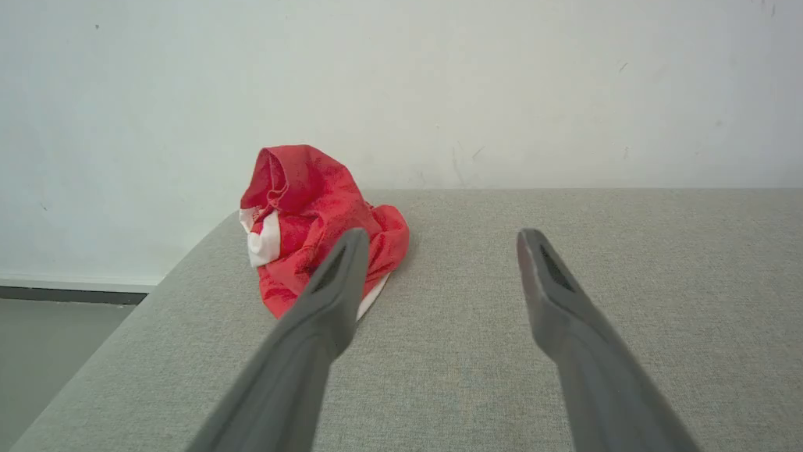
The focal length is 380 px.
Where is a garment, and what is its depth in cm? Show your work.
Location: (304, 204)
Endpoints: (264, 300), (351, 177)
Apparent size = √((351 - 264)² + (300 - 177)²) = 151 px
Actual size ≈ 12.2 cm
Distance from the camera = focal length · actual size / apparent size = 380 · 12.2 / 151 = 30.7 cm
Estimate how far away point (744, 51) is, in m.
0.49
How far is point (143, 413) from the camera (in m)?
0.25
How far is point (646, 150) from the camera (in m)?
0.58
